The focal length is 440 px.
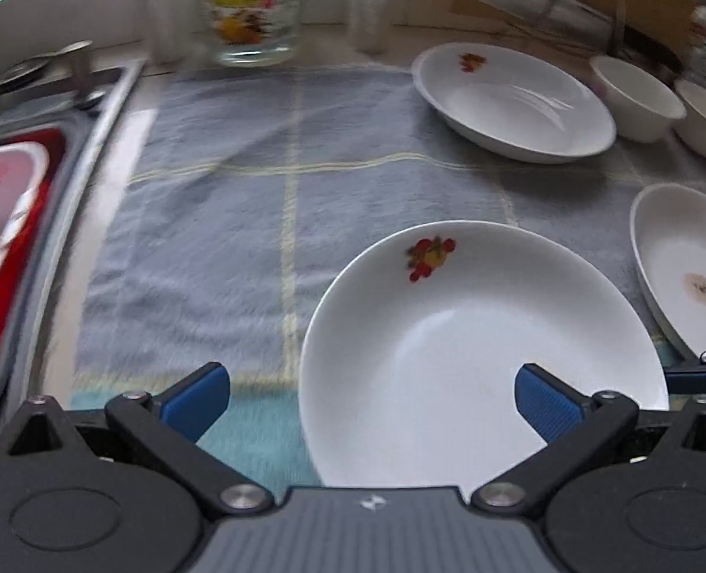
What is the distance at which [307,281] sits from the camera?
24.0 cm

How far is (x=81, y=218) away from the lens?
0.855 feet

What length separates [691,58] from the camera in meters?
0.43

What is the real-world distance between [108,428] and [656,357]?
235 millimetres

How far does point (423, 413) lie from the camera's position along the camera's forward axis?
0.19 metres

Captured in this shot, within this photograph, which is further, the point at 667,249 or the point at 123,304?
the point at 667,249

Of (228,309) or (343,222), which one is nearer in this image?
(228,309)

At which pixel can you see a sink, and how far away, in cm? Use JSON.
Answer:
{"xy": [101, 115], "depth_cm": 32.4}

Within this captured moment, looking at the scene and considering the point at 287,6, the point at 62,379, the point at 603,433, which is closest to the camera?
the point at 603,433

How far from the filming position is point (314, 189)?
283mm

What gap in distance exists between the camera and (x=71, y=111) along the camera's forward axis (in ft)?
1.13

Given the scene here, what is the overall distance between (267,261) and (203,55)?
0.30m

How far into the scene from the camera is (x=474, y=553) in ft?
0.15

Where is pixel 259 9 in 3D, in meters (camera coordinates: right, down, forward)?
(-0.087, -0.248, 0.335)

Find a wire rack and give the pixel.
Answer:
(572, 8)

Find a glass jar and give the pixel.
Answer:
(248,8)

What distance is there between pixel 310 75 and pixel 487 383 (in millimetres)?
310

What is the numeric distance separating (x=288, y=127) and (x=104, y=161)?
0.493 feet

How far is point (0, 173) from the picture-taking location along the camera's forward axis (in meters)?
0.30

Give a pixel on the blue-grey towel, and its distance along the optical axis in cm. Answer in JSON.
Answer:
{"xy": [237, 196], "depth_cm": 27.4}

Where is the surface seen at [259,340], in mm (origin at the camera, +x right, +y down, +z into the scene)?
(-47, 27, 218)
